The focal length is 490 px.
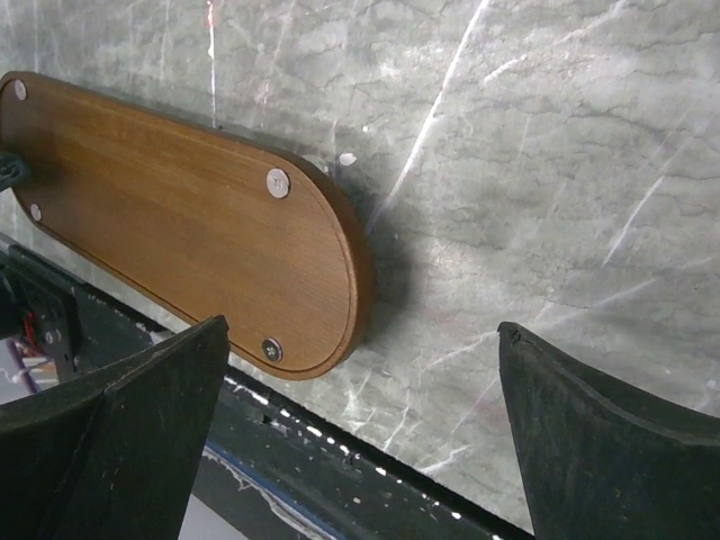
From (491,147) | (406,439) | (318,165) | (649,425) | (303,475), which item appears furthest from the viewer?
(303,475)

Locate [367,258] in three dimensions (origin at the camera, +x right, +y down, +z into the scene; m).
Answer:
(0.003, -0.004, 0.185)

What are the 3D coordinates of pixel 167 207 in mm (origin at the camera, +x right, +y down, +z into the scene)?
(-94, -30, 241)

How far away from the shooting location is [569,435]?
9.0cm

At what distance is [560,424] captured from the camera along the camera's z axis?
0.094 metres

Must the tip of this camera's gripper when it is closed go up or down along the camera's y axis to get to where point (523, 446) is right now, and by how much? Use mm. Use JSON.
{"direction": "down", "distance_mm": 26}

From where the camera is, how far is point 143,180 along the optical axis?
9.68 inches

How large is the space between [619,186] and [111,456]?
14.7 cm

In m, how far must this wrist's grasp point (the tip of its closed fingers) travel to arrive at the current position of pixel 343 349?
0.046

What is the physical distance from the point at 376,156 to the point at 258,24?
0.082m

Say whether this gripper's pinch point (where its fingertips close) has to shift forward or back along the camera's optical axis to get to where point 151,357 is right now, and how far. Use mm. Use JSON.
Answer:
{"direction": "back", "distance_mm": 41}

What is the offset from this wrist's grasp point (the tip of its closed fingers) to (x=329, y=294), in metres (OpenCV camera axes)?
(-0.012, -0.009, 0.042)

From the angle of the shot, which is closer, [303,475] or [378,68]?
[378,68]

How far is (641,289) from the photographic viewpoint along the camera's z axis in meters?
0.148

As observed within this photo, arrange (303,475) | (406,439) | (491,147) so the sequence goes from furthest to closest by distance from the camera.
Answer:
1. (303,475)
2. (406,439)
3. (491,147)

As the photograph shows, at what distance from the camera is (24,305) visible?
43.1cm

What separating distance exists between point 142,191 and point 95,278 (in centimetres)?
15.7

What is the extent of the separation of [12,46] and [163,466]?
373 millimetres

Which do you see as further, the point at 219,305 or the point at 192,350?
the point at 219,305

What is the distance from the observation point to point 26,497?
0.221ft

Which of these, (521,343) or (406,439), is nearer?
(521,343)

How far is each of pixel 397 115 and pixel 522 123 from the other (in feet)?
0.158

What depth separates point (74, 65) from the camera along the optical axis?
308 mm

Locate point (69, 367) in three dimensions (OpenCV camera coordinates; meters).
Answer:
(-0.247, 0.083, 0.423)

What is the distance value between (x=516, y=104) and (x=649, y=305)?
7.6 cm

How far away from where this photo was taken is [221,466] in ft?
1.044

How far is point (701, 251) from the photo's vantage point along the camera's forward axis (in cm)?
13.6
